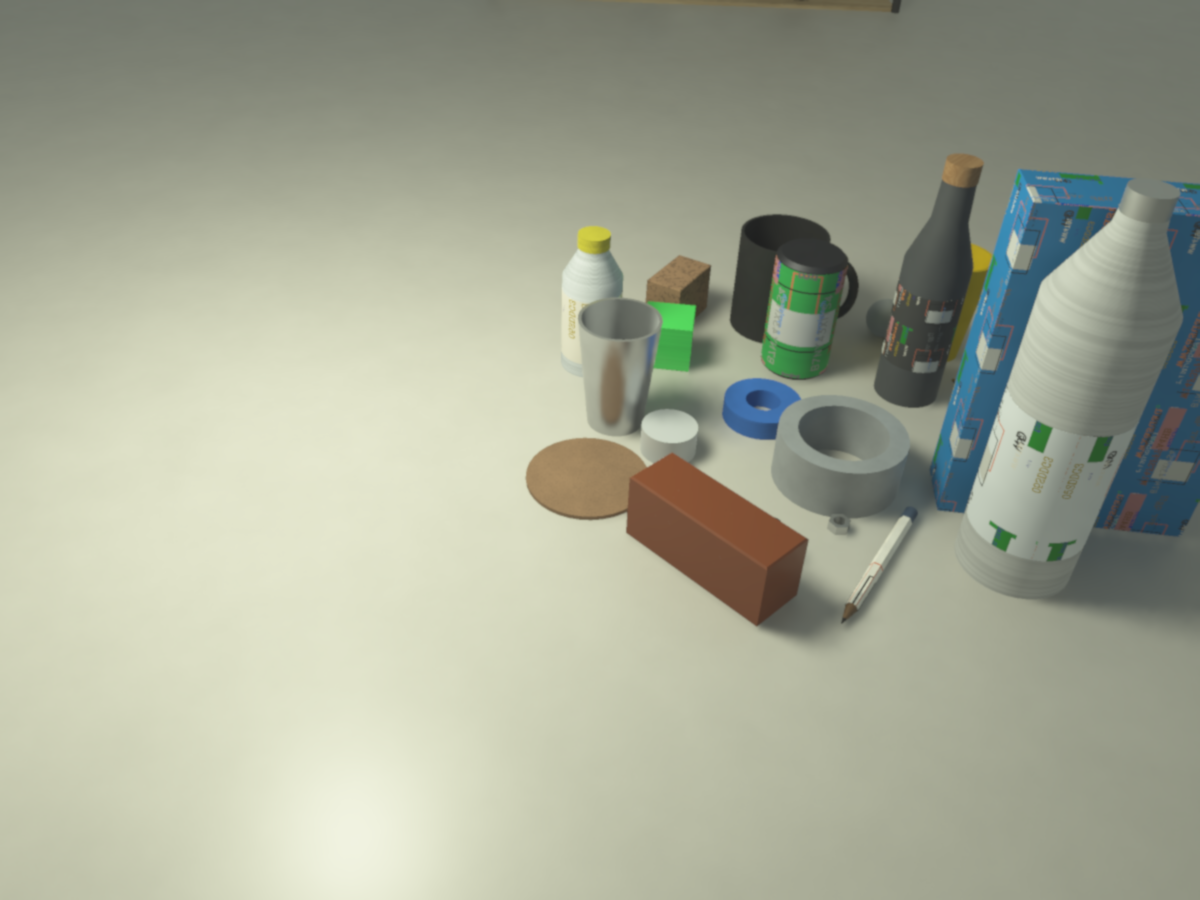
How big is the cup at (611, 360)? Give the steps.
Real size ≈ 12.0 cm
Opposite edges: (597, 431), (624, 298)
Size in pixels = √((624 - 597)² + (431 - 298)²) = 136 px
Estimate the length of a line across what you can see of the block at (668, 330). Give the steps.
Real size ≈ 6.5 cm
Opposite edges: (665, 369), (671, 303)
Size in pixels = √((671 - 665)² + (369 - 303)²) = 66 px
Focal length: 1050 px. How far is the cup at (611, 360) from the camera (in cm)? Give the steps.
Depth = focal length × real size / size in pixels = 1050 × 12.0 / 136 = 92.6 cm
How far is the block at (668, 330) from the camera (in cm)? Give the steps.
Depth = focal length × real size / size in pixels = 1050 × 6.5 / 66 = 103.4 cm
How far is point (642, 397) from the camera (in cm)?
91.5
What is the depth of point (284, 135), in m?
1.45
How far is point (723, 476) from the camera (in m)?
0.89
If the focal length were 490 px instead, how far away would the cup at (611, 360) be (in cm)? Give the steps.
Depth = focal length × real size / size in pixels = 490 × 12.0 / 136 = 43.2 cm
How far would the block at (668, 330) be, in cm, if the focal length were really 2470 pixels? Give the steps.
Depth = focal length × real size / size in pixels = 2470 × 6.5 / 66 = 243.3 cm
